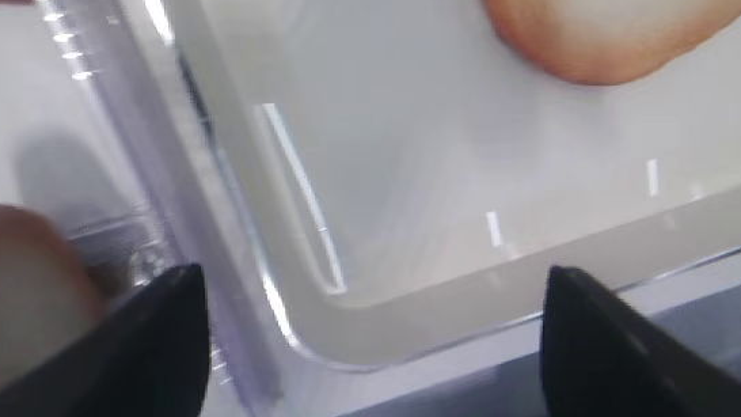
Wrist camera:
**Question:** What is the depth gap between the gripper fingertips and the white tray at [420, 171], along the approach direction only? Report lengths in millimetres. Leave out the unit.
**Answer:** 107

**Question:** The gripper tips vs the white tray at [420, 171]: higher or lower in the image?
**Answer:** lower

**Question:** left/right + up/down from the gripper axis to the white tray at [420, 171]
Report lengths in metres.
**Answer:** 0.017 right / 0.025 down

